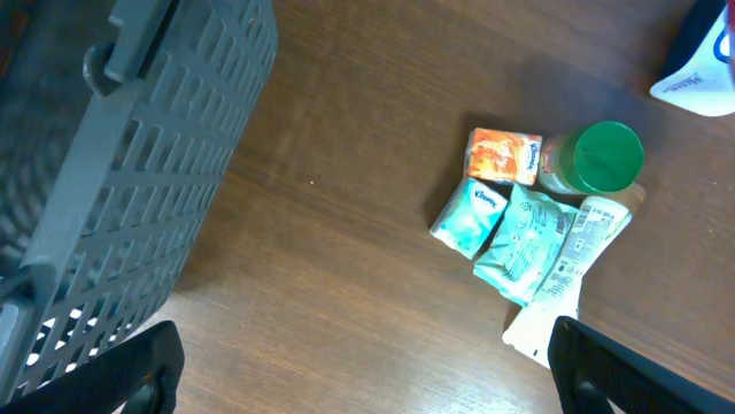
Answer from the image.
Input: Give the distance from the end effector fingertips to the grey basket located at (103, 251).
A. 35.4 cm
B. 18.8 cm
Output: B
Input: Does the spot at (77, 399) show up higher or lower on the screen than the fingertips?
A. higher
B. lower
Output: B
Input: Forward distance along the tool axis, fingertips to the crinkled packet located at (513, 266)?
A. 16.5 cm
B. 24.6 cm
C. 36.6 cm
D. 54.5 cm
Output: B
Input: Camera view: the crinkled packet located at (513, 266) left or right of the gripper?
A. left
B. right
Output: B
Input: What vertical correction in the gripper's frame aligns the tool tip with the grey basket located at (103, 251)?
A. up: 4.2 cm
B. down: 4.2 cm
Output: B
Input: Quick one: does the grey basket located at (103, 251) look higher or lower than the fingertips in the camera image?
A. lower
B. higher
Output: B
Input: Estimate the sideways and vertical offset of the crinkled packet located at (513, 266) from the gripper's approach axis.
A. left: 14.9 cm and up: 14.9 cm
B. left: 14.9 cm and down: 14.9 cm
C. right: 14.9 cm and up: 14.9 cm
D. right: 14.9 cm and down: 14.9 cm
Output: D
